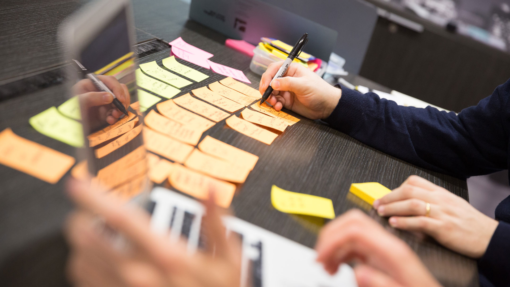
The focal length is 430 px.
| depth to the yellow sticky note at (301, 203) (metres) | 0.629 |
| range the yellow sticky note at (301, 203) to the orange sticky note at (216, 167) (metres) | 0.135 |
| camera-to-orange sticky note at (216, 167) distance (metres) | 0.639 |
